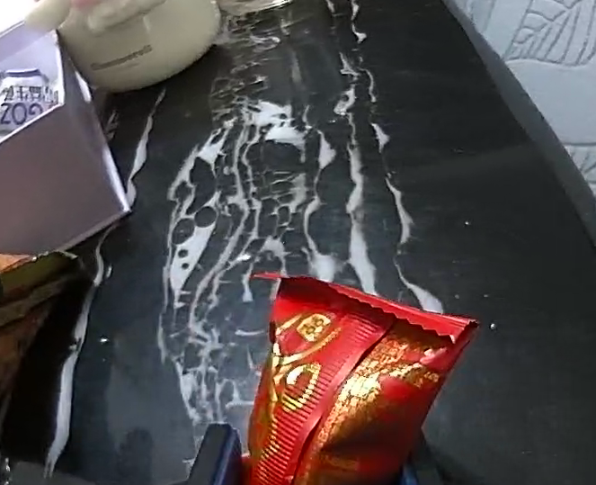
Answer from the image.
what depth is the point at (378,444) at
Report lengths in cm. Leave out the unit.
9.3

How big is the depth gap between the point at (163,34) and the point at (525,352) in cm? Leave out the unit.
14.7

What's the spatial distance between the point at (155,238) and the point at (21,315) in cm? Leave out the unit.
6.1

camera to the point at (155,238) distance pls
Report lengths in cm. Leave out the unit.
21.3

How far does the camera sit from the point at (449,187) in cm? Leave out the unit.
19.1

